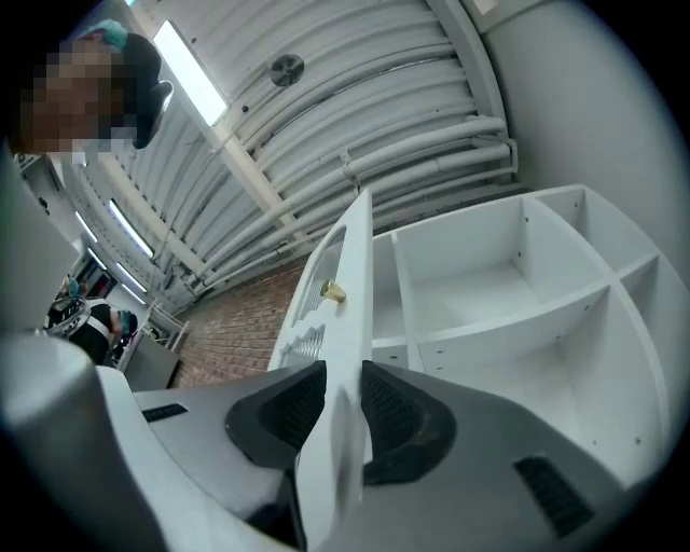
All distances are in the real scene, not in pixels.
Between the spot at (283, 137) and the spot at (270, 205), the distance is 567 mm.
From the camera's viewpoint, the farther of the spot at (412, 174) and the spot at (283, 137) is the spot at (283, 137).
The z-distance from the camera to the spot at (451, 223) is 394 mm.
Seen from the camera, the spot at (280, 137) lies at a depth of 997 mm.
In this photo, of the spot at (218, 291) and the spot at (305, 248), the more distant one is the spot at (218, 291).
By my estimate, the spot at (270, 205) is 1243 mm from the camera.
